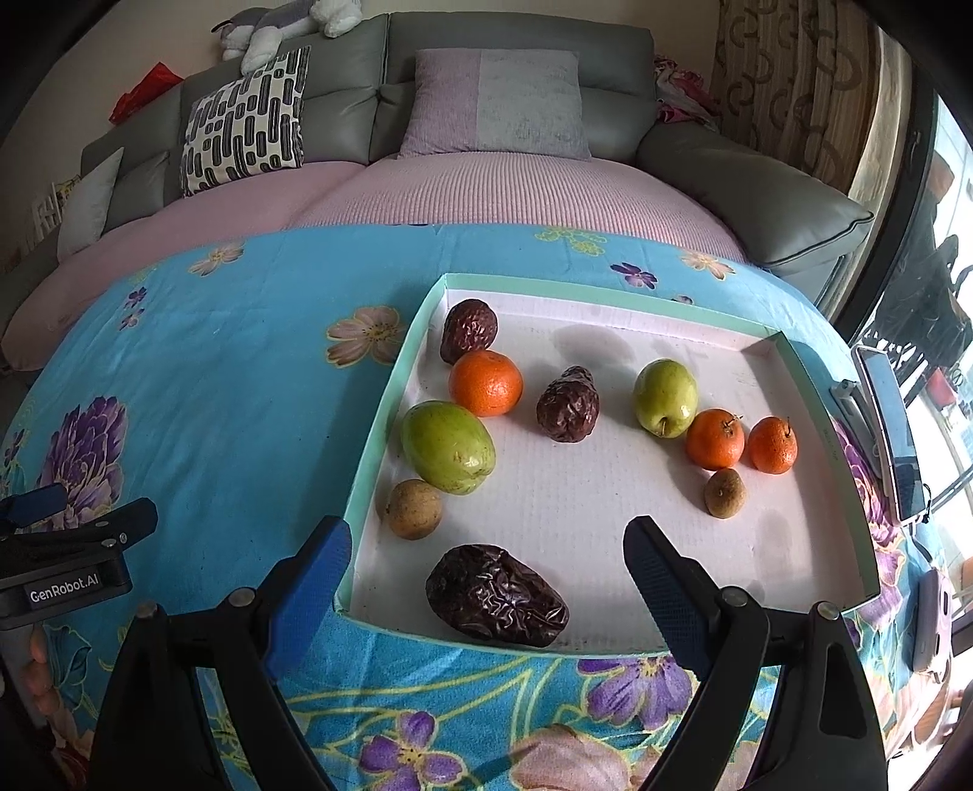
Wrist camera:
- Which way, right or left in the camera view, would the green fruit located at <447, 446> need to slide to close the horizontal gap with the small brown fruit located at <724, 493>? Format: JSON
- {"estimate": "right"}
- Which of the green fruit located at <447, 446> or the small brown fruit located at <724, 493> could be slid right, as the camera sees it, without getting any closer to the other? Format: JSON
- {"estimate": "the small brown fruit"}
